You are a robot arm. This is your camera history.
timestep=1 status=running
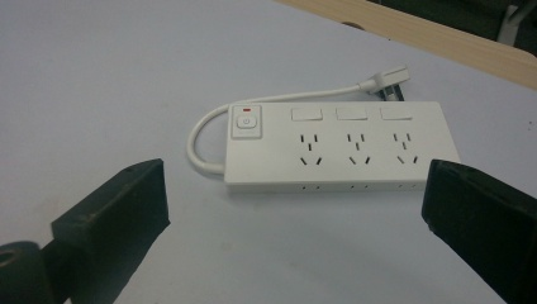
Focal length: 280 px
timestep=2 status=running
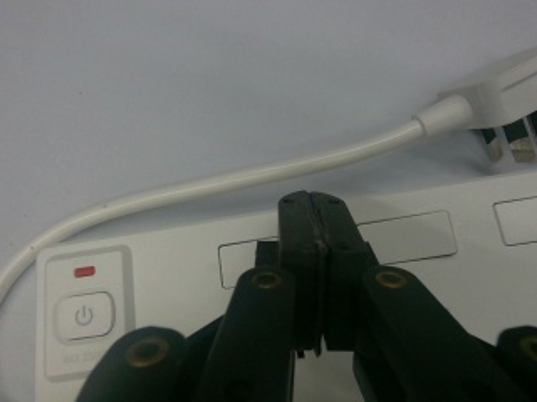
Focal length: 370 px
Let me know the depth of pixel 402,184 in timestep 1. 24.4 cm.
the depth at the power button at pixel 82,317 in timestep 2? 11.4 cm.
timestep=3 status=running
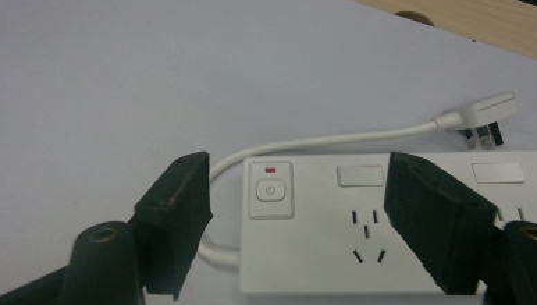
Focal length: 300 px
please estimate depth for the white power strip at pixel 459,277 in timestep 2 10.7 cm.
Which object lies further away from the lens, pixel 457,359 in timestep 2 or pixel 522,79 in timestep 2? Pixel 522,79 in timestep 2.
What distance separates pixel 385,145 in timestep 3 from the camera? 22.8 cm.
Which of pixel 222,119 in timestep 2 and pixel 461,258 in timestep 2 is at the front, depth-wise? Pixel 461,258 in timestep 2.
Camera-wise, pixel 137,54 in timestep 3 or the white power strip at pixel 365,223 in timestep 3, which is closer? The white power strip at pixel 365,223 in timestep 3.
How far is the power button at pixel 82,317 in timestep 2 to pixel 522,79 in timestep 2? 15.4 cm.
